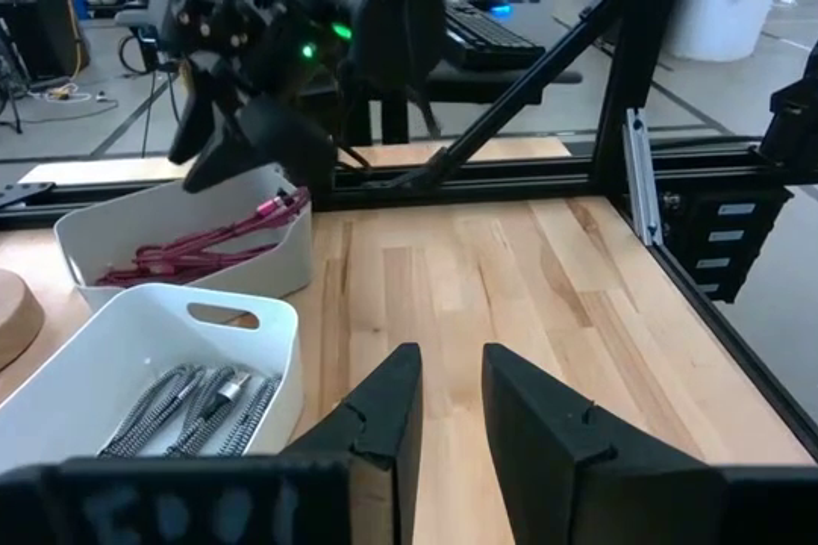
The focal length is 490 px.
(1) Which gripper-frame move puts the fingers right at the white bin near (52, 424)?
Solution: Left by 22.7 centimetres; down by 13.0 centimetres; forward by 14.9 centimetres.
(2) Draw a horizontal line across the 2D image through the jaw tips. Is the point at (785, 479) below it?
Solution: Yes.
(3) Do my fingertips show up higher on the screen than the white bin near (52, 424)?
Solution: Yes.
